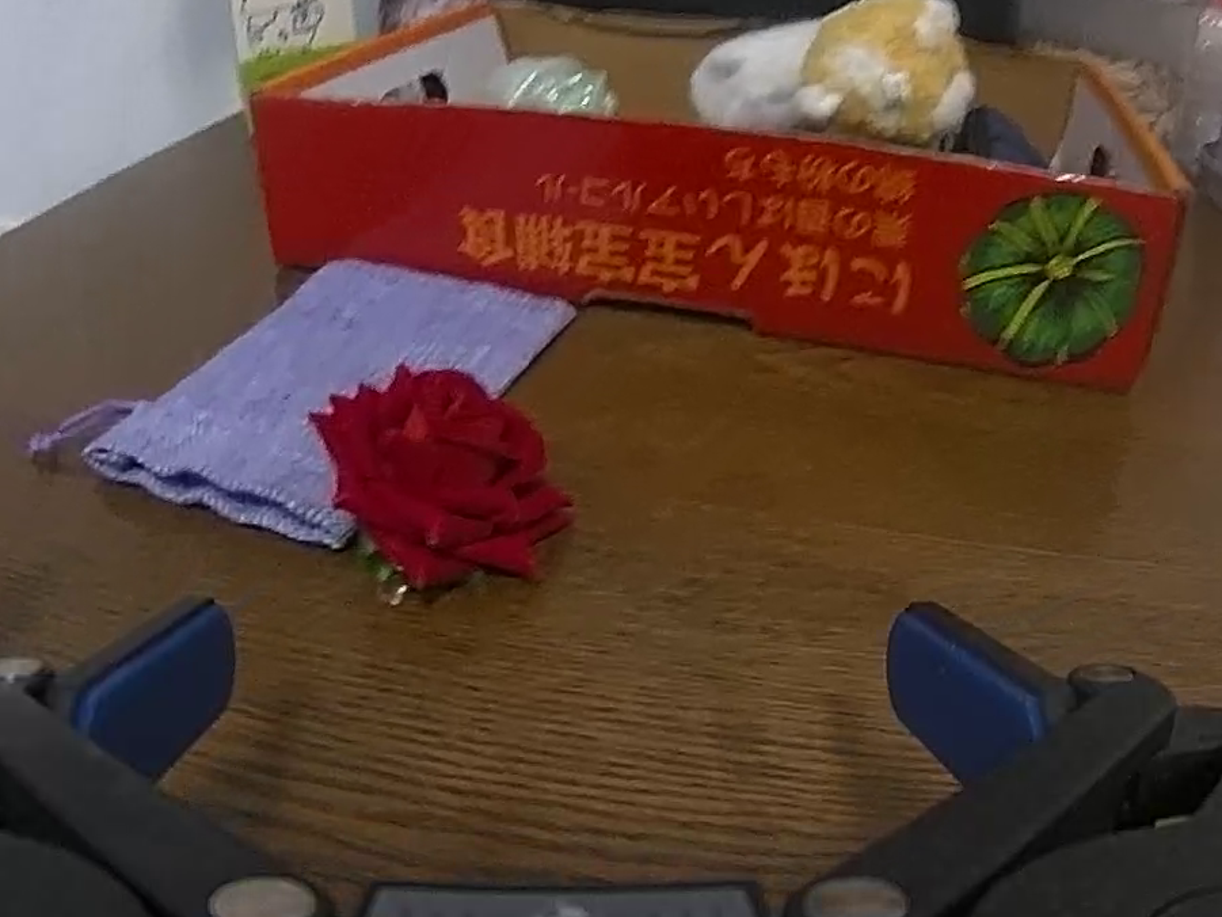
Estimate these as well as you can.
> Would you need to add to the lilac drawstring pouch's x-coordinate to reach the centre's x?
yes
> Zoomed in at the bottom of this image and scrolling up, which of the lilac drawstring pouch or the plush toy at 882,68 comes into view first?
the lilac drawstring pouch
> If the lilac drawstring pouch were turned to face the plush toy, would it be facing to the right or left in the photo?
right
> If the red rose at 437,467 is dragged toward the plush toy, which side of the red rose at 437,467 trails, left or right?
left
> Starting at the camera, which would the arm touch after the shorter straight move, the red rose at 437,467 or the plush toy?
the red rose
